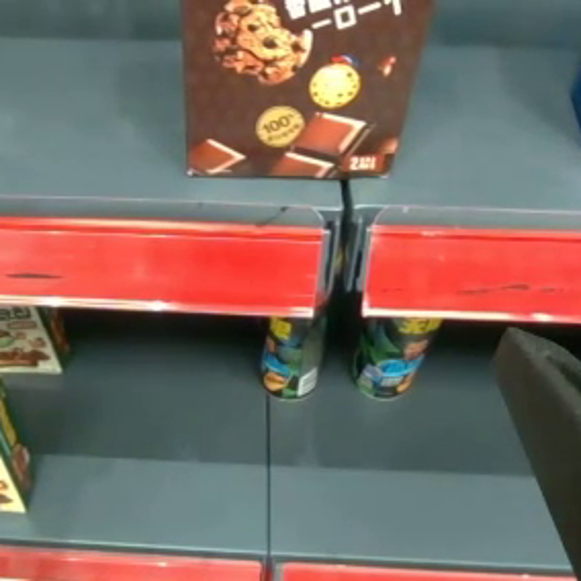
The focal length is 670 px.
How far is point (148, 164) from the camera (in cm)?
30.8
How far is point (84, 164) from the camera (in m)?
0.309
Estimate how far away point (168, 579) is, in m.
0.574
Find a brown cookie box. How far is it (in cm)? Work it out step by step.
Pixel: (324, 140)
Edges: (187, 88), (412, 88)
Span in the image = 412 − 187 = 225 px
Actual span ≈ 9.4 cm
Distance = focal length × actual span ÷ span in the image = 670 × 9.4 ÷ 225 = 28.0 cm
